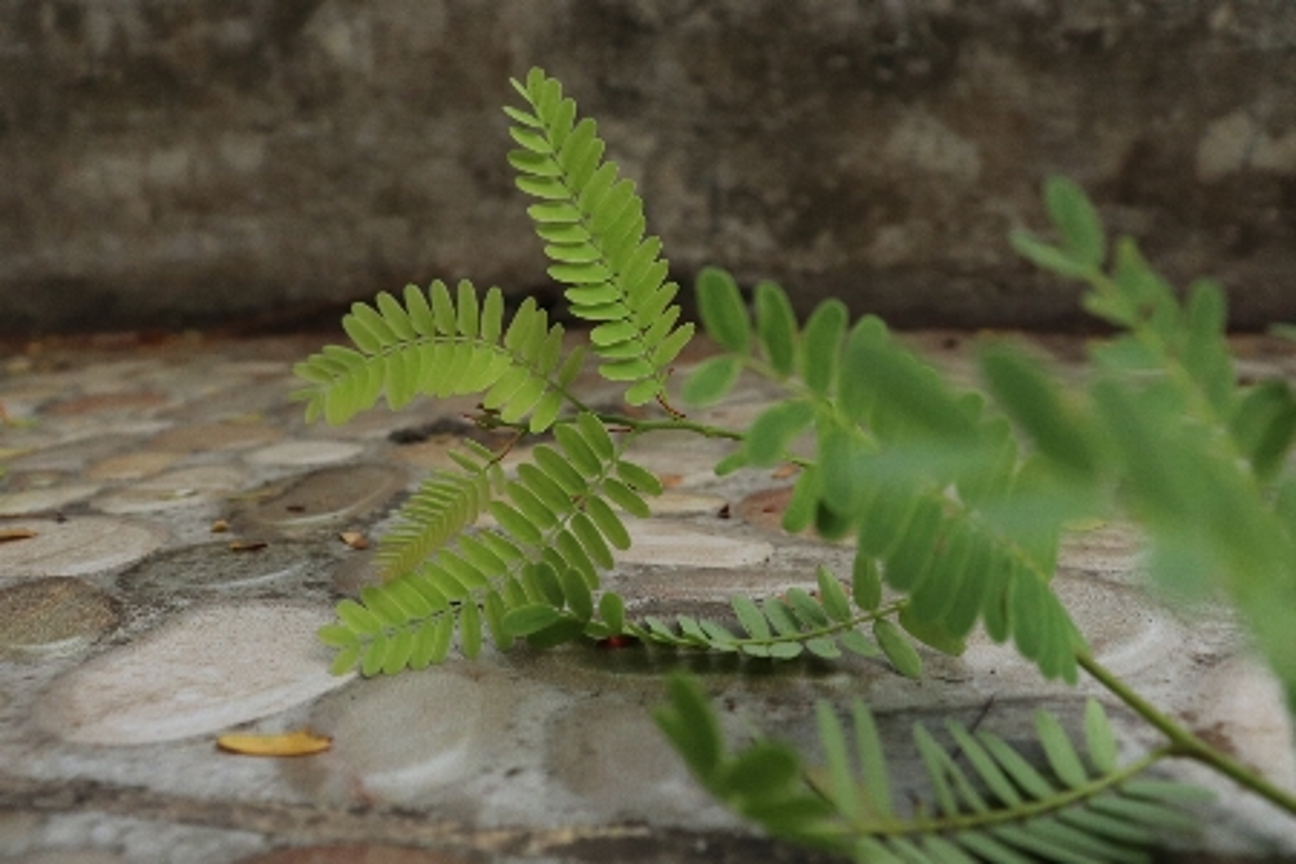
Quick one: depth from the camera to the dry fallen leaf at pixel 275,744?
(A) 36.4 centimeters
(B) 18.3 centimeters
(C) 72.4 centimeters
(A)
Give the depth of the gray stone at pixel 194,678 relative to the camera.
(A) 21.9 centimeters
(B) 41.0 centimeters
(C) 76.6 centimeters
(B)
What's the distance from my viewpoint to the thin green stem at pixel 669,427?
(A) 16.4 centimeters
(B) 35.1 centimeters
(B)
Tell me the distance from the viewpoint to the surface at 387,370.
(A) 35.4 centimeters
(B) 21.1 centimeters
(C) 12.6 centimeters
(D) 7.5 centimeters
(A)
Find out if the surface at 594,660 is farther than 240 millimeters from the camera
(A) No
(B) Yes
(B)
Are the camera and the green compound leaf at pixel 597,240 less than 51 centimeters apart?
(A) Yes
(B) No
(A)
